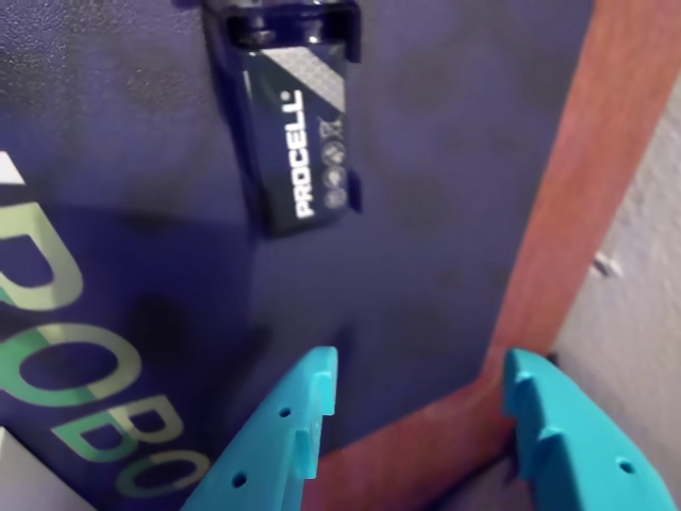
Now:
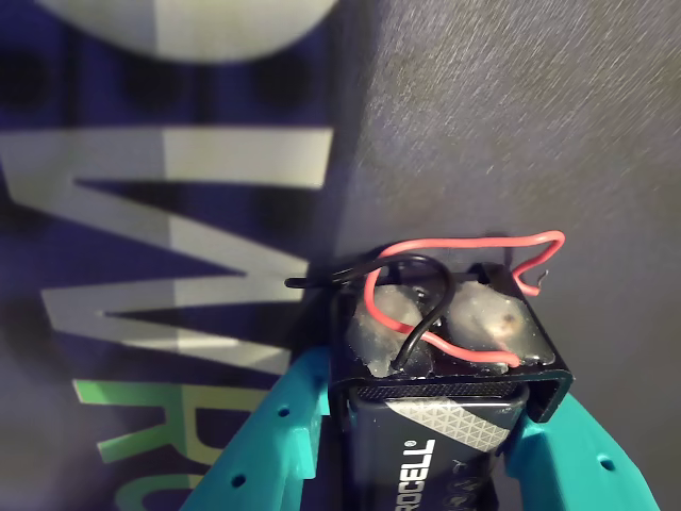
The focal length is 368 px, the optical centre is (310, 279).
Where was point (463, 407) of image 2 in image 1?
moved
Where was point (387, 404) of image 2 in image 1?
moved
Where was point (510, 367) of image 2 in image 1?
moved
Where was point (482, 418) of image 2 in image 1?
moved
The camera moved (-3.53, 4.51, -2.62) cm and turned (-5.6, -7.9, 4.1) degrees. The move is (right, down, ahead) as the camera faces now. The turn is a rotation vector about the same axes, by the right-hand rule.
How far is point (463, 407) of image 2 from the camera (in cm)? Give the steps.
In image 1: it moved, so can't triangulate
Depth by eye ~ 8.4 cm
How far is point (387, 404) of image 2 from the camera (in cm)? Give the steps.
In image 1: it moved, so can't triangulate
Depth by eye ~ 8.4 cm
